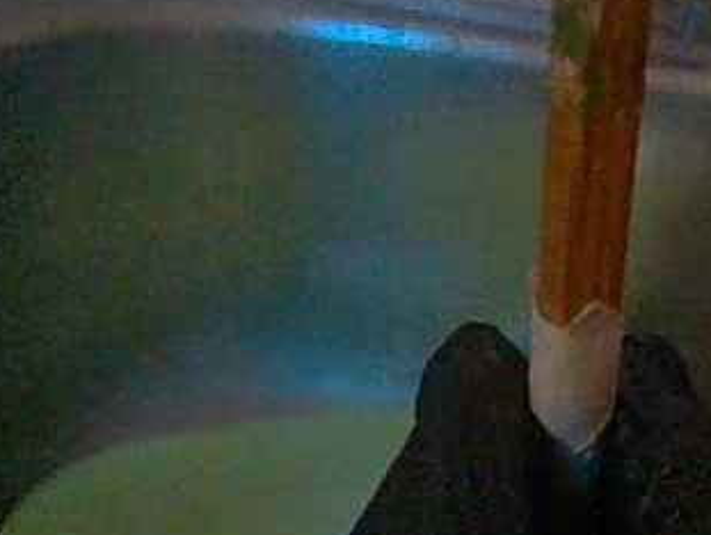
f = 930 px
Which object lies further away from the lens, the surface at (627, 33) or the surface at (698, 129)? Format: JSON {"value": "surface at (698, 129)"}
Camera distance of the surface at (312, 213), in centimeters? Format: JSON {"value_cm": 35.5}
the depth at the surface at (99, 403), in centimeters? Format: JSON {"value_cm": 35.1}
The surface at (170, 195) closer than 70 centimetres to the lens? Format: JSON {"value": true}
How far is the surface at (149, 323) from where the picture was taken, in centimeters? Format: JSON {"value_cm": 35.6}
Distance of the surface at (33, 412) from the lens, in centimeters? Format: JSON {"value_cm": 33.3}
So how far is the surface at (698, 129) from the surface at (33, 412), in centimeters? Format: JSON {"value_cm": 25.5}
